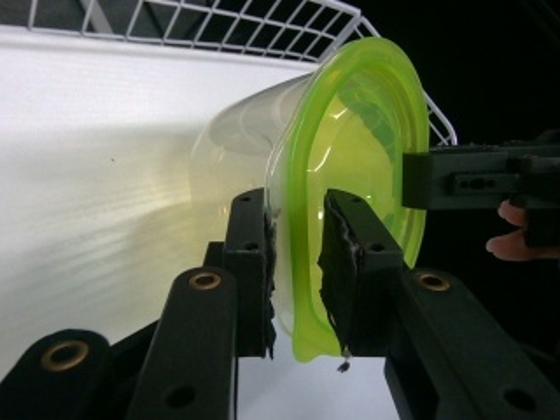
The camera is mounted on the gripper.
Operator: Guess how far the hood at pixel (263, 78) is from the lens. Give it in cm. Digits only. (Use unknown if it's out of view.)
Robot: unknown
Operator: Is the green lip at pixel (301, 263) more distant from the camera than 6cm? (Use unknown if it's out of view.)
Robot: Yes.
